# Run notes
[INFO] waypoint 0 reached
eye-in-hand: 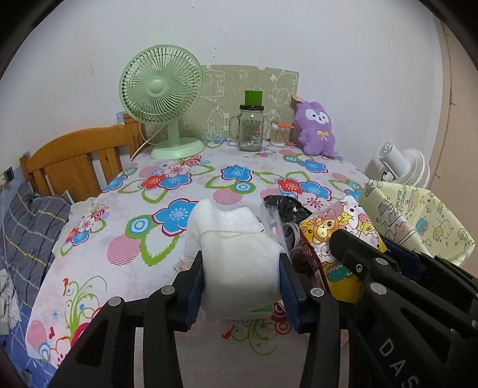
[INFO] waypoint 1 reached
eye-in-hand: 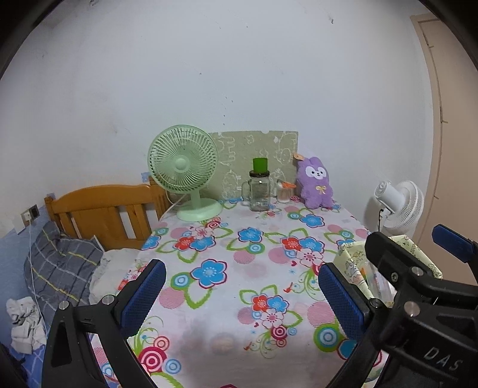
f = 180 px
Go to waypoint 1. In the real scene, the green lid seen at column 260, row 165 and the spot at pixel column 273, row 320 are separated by 0.486 m, point to point.
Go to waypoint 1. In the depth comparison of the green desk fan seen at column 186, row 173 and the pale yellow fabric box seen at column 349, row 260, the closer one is the pale yellow fabric box.
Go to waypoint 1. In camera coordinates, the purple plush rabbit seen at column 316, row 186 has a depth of 0.657 m.
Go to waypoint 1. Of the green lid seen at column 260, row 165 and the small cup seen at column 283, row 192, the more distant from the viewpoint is the small cup.
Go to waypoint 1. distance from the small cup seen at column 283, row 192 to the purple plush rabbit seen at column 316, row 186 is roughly 0.134 m
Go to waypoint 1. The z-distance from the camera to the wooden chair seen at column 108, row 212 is 0.753 m.
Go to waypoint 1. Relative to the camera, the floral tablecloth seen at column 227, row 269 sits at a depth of 0.406 m.
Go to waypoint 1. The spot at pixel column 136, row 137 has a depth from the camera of 0.657 m.
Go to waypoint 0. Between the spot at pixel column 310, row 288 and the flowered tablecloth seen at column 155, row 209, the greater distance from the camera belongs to the flowered tablecloth seen at column 155, row 209.
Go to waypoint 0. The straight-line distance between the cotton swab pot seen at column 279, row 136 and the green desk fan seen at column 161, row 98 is 0.393 m.
